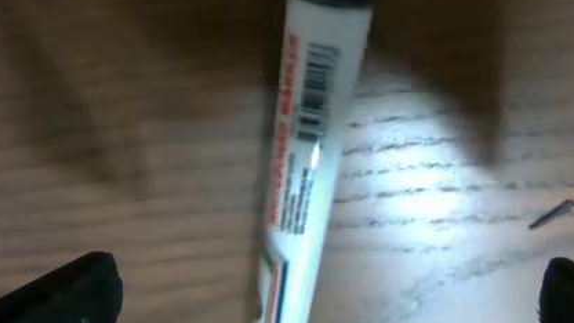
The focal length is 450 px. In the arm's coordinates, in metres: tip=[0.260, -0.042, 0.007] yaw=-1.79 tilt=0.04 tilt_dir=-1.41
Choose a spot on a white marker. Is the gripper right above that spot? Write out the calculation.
White marker: at (312, 148)
Going straight down, the gripper lands at: (321, 251)
Error right in the picture: about -0.002 m
Error up in the picture: about 0.029 m
Picture right, in the arm's axes = (cos(yaw), sin(yaw)) = (cos(-1.79), sin(-1.79)) = (-0.217, -0.976)
Picture up, in the arm's axes = (-sin(yaw), cos(yaw)) = (0.976, -0.217)
Move = error right * picture right + error up * picture up = -0.002 * (-0.217, -0.976) + 0.029 * (0.976, -0.217) = (0.029, -0.004) m
New position = tip + move = (0.260, -0.042) + (0.029, -0.004) = (0.289, -0.046) m
Distance to move = sqrt(0.029^2 + (-0.004)^2) = 0.029 m
Lined up (within 0.02 m)? 0.029 >= 0.02, so no
